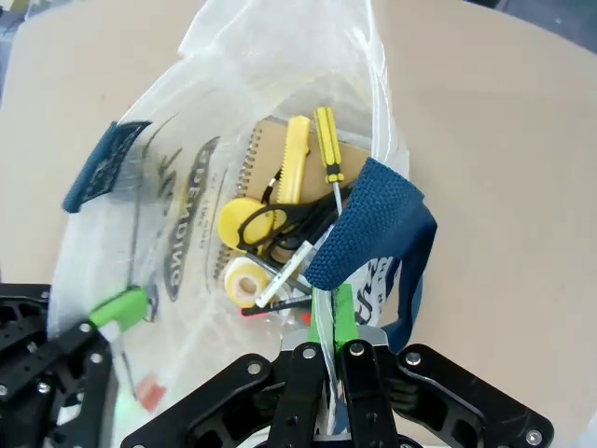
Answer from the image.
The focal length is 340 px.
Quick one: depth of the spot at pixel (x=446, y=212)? 14.3 inches.
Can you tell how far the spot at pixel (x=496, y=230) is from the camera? 13.7 inches.
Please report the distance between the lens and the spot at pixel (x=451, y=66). 13.3 inches.
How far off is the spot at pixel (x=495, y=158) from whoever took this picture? 13.3 inches.
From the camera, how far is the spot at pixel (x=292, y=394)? 3.3 inches.
